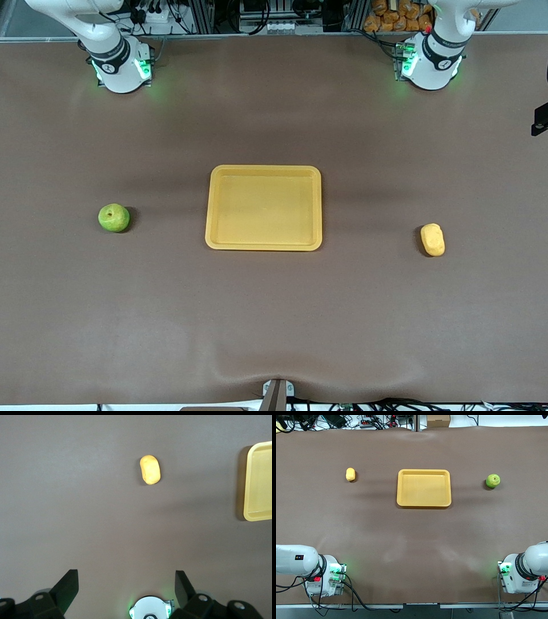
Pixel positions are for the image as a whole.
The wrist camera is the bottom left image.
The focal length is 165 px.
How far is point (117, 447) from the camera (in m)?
0.543
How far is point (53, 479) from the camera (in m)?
0.575
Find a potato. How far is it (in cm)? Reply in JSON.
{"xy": [150, 469], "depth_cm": 50.1}
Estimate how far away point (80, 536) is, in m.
0.635
